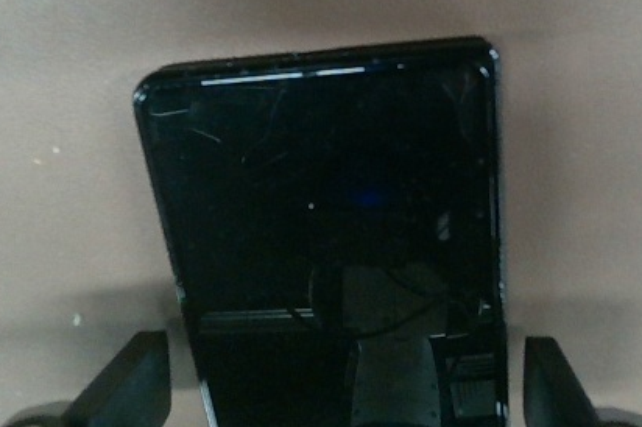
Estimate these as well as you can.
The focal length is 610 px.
Question: Do the fingers need to come up or go down in the wrist cam's view to aim at the black phone @ 328,181?
Answer: Needs to go up.

Question: what depth is the black phone @ 328,181 at
Roughly is fine.
Answer: I'd say 12 centimeters.

